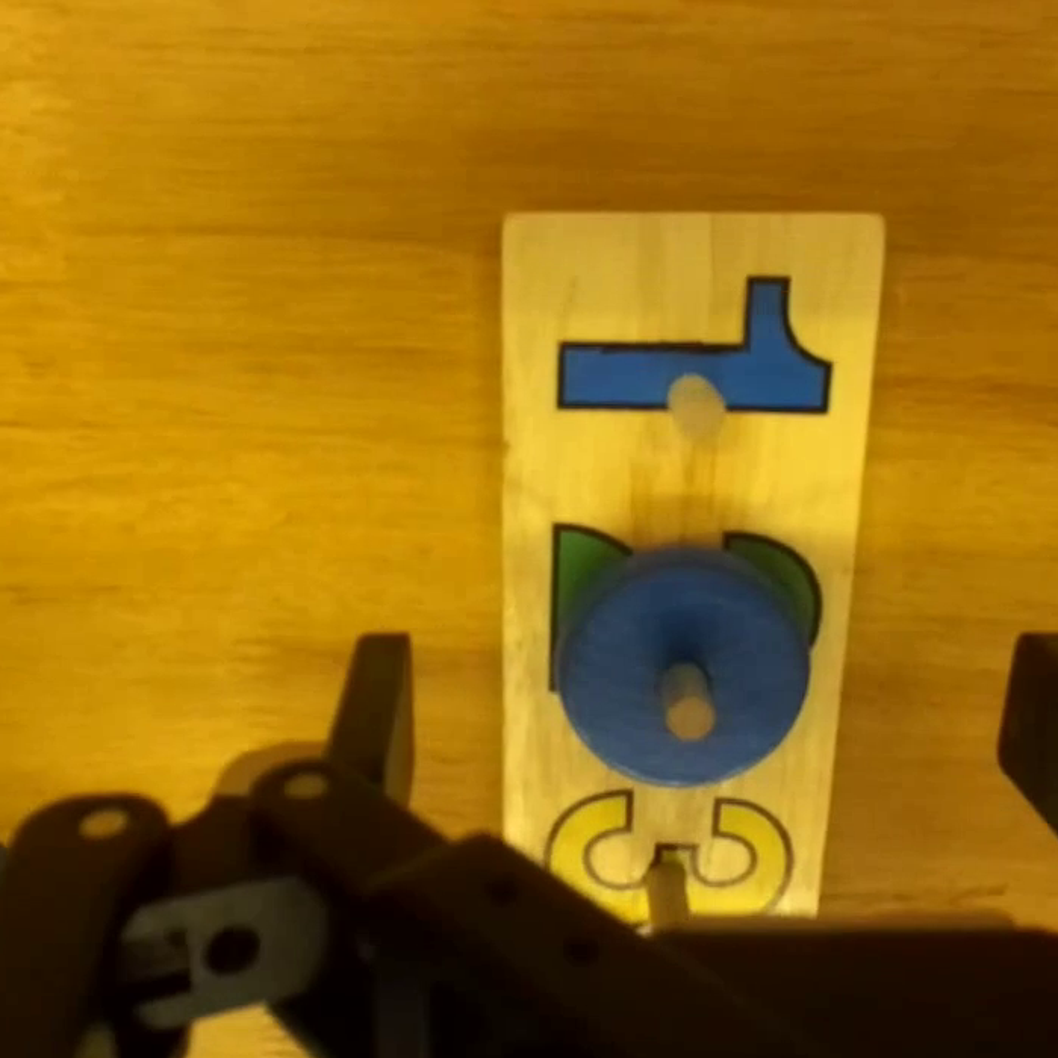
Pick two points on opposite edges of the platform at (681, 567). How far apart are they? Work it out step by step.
True size ≈ 5.7 cm
Opposite edges: (501, 567), (854, 567)
Apparent size = 854 - 501 = 353 px
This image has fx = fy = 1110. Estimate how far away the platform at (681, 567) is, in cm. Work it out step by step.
Depth = focal length × true size / apparent size = 1110 × 5.7 / 353 = 17.9 cm
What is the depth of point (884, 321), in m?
0.168
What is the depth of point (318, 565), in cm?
18.4
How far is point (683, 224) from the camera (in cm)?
16.3
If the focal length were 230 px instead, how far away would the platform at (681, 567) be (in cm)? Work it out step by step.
Depth = focal length × true size / apparent size = 230 × 5.7 / 353 = 3.7 cm
